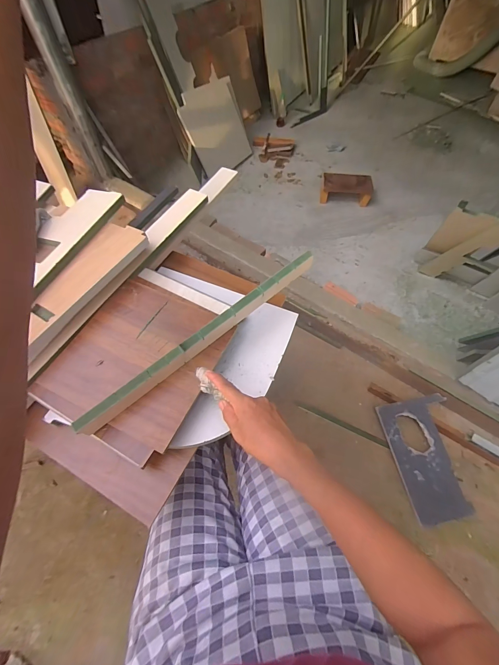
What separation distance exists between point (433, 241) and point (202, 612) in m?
1.633

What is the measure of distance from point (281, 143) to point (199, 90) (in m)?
0.691

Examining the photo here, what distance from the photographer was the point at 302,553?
41.8cm

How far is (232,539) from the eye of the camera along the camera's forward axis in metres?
0.479

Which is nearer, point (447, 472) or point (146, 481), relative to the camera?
point (146, 481)

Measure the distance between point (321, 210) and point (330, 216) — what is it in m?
0.073

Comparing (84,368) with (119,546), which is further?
(119,546)

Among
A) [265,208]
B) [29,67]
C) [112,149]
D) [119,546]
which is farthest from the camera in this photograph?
[265,208]

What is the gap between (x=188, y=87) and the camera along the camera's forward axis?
1.839m

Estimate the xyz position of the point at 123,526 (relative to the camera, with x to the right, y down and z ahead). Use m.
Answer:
(-0.387, 0.596, 0.924)

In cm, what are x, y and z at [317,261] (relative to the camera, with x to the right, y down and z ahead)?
(39.1, -40.7, 172.9)

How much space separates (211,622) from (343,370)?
3.020ft

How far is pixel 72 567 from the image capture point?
0.874 meters

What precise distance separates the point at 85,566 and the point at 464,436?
1.274 m

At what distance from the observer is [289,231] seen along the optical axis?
6.176 ft

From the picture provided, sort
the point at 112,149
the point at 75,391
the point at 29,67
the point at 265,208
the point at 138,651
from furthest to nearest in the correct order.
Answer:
the point at 265,208, the point at 112,149, the point at 29,67, the point at 75,391, the point at 138,651

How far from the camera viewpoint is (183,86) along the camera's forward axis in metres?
1.814

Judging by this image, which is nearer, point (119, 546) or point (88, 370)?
point (88, 370)

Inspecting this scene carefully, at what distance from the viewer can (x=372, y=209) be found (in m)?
1.925

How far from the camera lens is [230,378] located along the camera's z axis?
20.57 inches

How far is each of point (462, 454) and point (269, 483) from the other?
0.876 metres

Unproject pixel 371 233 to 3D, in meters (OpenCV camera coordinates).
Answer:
(0.740, -0.601, 1.827)

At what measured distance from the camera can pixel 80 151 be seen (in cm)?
157.1
